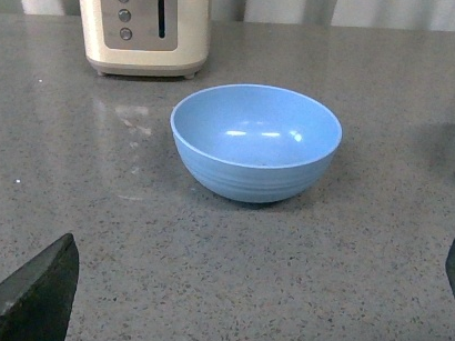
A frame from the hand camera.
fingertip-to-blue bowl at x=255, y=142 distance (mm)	315
